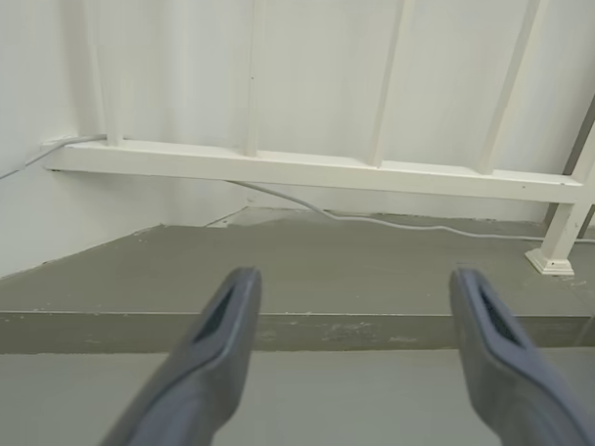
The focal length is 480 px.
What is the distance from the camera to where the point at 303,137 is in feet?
3.079

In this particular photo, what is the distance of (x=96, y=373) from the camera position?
66.0 centimetres

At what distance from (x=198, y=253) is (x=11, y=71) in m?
0.355

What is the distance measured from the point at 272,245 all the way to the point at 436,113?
1.212 ft

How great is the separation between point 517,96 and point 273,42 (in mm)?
413

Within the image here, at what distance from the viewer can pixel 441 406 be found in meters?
0.648

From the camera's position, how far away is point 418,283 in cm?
78.5

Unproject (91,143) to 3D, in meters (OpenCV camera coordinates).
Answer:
(-0.283, -0.109, 0.688)

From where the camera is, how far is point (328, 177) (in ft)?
2.371

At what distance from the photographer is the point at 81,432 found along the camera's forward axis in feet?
1.890

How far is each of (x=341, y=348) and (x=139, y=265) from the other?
338mm

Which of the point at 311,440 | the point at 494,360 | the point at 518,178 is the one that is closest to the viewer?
the point at 494,360

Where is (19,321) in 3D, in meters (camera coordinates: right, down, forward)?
(-0.369, 0.131, 0.650)

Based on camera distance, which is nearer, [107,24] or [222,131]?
[107,24]

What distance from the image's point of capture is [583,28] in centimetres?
78.5

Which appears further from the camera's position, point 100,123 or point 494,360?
point 100,123

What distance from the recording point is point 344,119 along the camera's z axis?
928 millimetres

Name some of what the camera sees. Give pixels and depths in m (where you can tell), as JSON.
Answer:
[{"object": "white railing", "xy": [593, 184], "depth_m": 0.779}, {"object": "thin cable", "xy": [397, 225]}]
